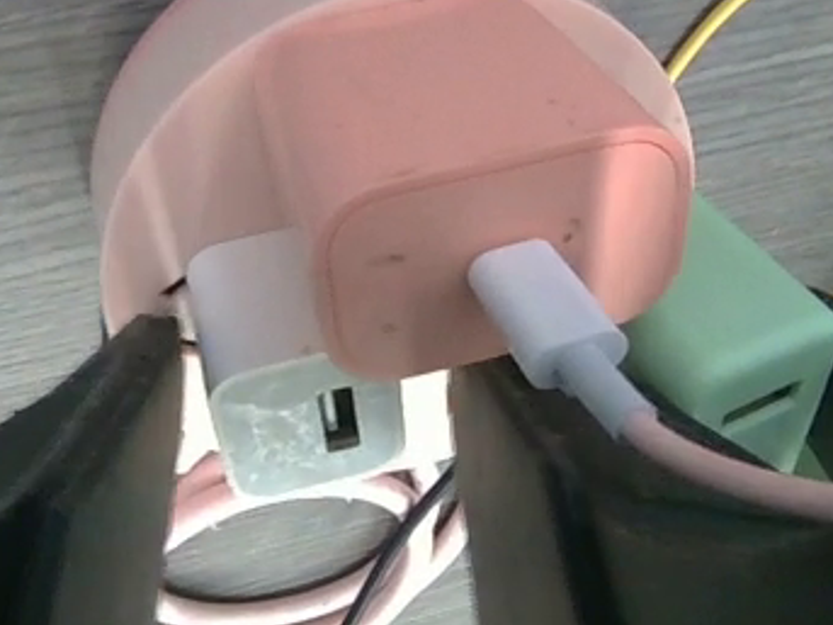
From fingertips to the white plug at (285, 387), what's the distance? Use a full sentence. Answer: Distance from the claw tips to the white plug at (285, 387) is estimated at 28 millimetres.
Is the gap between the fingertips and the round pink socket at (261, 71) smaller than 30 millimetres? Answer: No.
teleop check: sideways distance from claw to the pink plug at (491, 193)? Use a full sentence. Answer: The lateral offset of the pink plug at (491, 193) from the gripper fingertips is 19 millimetres to the right.
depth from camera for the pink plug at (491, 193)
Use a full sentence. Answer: The camera sees the pink plug at (491, 193) at a depth of 98 millimetres.
